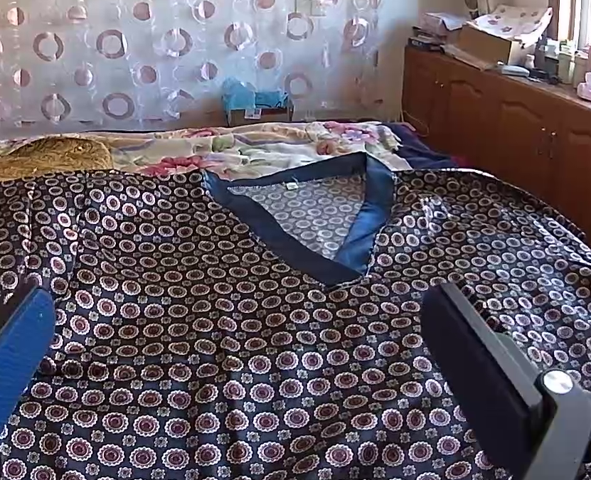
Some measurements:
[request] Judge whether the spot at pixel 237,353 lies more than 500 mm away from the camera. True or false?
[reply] false
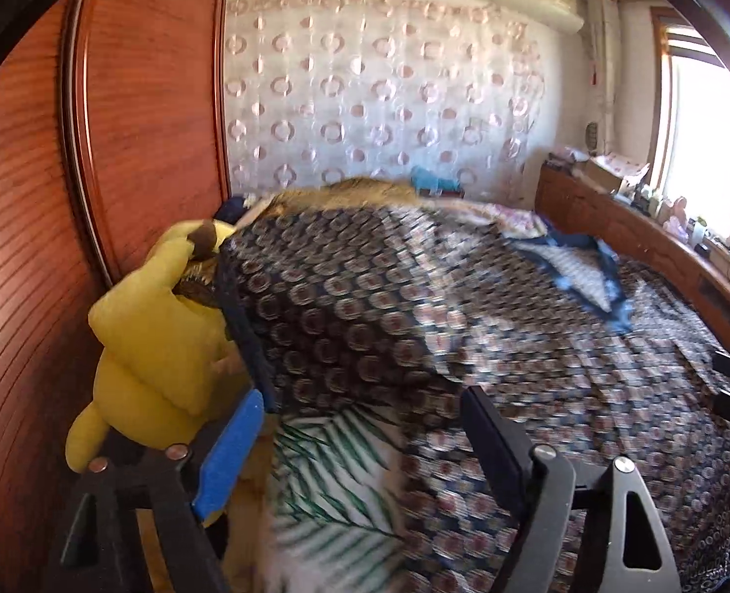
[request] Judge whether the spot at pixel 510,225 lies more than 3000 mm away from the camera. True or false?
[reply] false
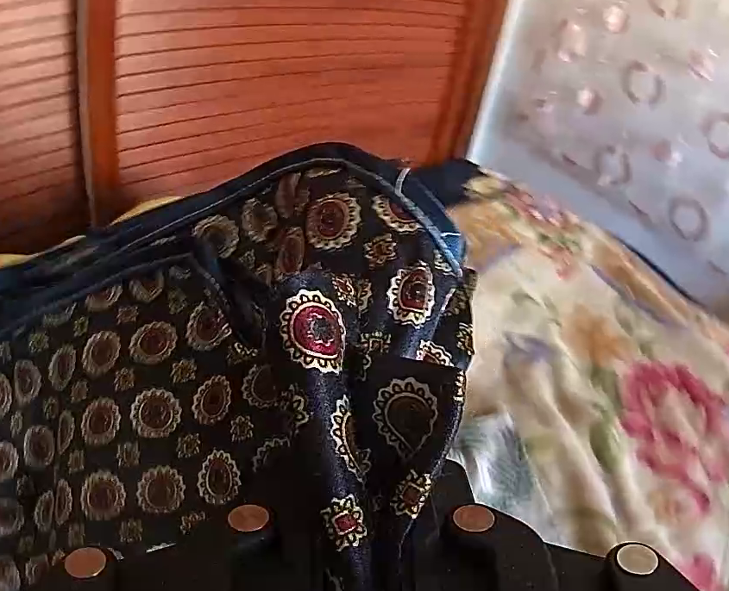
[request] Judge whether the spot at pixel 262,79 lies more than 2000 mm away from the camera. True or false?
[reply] false
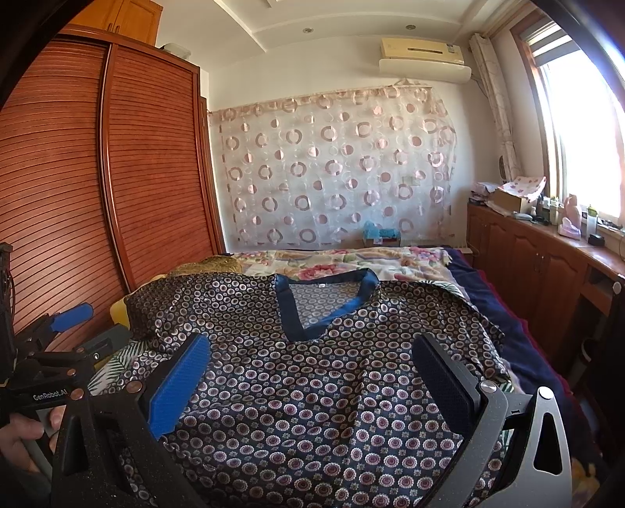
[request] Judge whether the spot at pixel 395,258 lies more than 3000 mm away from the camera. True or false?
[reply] false
